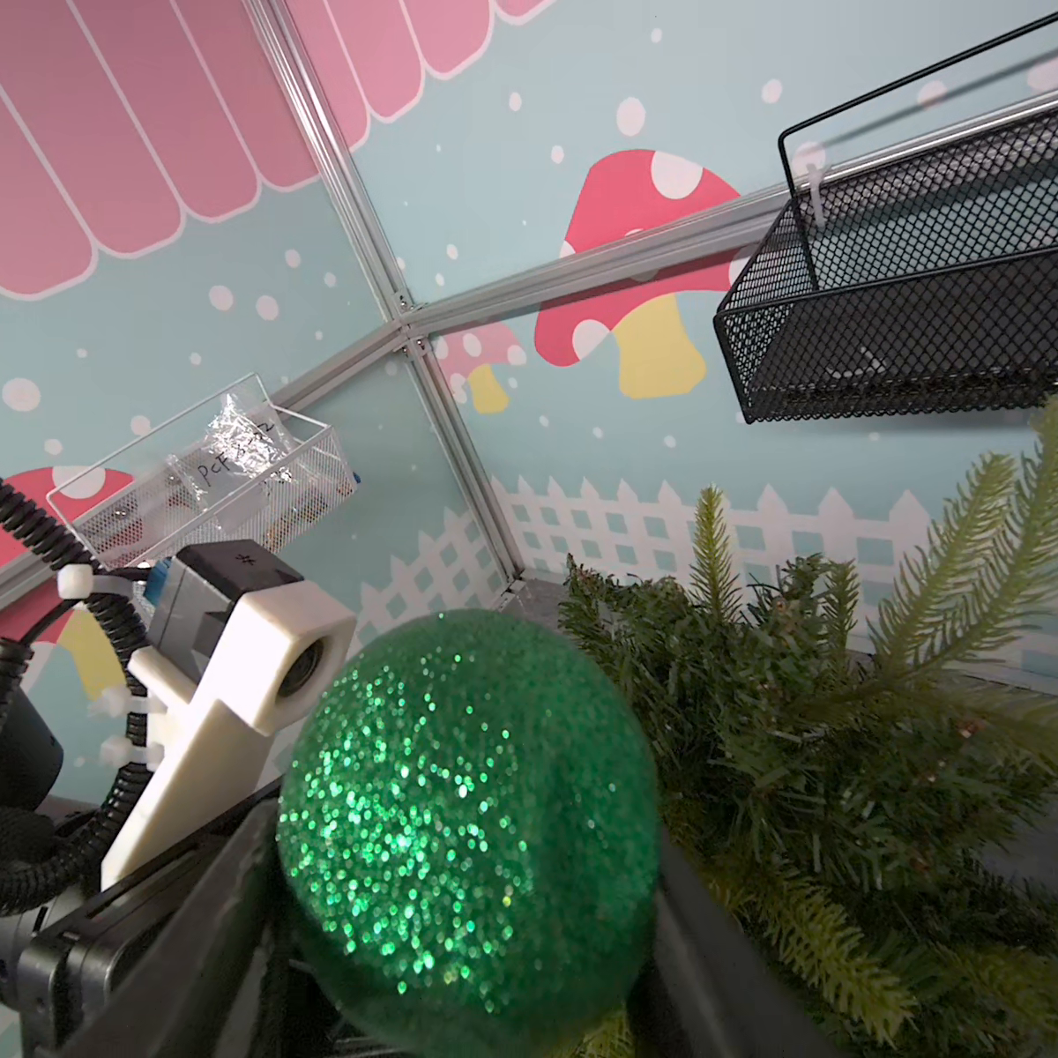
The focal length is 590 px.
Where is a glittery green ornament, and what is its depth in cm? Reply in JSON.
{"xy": [469, 828], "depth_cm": 7.0}
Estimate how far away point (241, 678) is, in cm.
14.6
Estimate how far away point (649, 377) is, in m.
0.66
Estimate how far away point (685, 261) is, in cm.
52.2
